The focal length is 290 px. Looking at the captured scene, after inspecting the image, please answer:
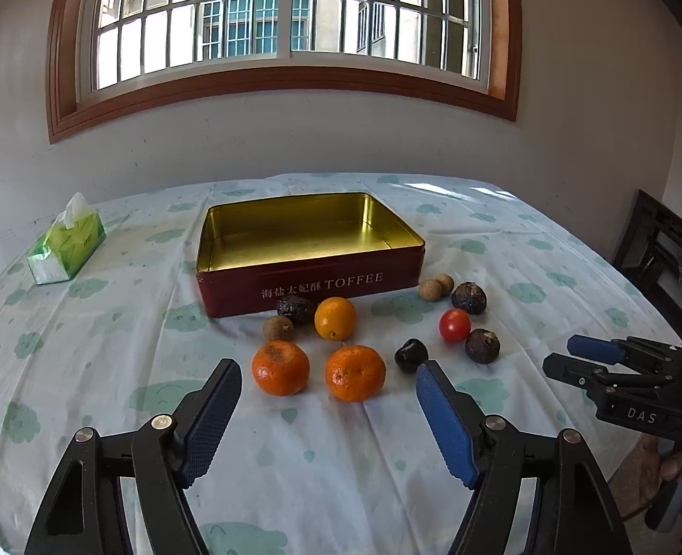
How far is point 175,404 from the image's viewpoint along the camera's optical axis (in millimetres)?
176

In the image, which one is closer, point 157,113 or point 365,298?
point 365,298

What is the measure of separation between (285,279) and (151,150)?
2.277 feet

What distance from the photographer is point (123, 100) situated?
51.1 cm

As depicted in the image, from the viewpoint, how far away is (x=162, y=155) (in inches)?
25.31

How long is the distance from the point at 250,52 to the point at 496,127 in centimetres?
85.1

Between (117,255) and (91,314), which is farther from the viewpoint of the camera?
(117,255)

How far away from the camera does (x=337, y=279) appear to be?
28.0 cm

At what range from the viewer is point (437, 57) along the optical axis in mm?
819

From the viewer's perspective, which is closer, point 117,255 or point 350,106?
point 117,255

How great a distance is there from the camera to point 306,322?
260mm

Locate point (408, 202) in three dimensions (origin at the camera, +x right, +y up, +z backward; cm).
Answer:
(13.4, 14.9, -55.5)

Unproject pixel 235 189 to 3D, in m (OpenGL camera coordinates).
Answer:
(-0.220, 0.186, -0.568)

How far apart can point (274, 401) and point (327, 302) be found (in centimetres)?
9.2

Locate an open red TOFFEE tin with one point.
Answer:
(313, 292)

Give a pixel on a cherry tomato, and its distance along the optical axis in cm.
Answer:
[455,325], 23.8 cm

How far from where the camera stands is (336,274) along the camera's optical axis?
0.904 feet

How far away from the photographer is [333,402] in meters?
0.195

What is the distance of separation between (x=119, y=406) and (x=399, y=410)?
0.715 ft

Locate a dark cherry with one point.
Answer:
[411,354]

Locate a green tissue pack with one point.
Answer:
(66, 242)
